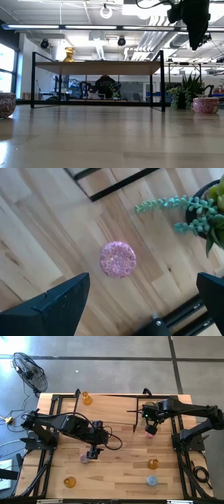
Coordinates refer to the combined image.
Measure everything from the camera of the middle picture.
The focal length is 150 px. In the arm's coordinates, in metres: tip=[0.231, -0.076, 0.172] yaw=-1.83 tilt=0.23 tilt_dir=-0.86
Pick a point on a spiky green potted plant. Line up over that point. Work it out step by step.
Spiky green potted plant: at (218, 210)
Where the gripper would land: (127, 248)
Error right in the picture ~ 0.139 m
Error up in the picture ~ 0.062 m
Picture right, in the arm's axes = (cos(yaw), sin(yaw)) = (cos(-1.83), sin(-1.83)) = (-0.256, -0.967)
Picture up, in the arm's axes = (-sin(yaw), cos(yaw)) = (0.967, -0.256)
Move = error right * picture right + error up * picture up = 0.139 * (-0.256, -0.967) + 0.062 * (0.967, -0.256) = (0.024, -0.150) m
New position = tip + move = (0.231, -0.076) + (0.024, -0.150) = (0.255, -0.226) m
Length of the move = sqrt(0.024**2 + (-0.150)**2) = 0.152 m
Lined up before the move (within 0.02 m)? 0.152 >= 0.02, so no
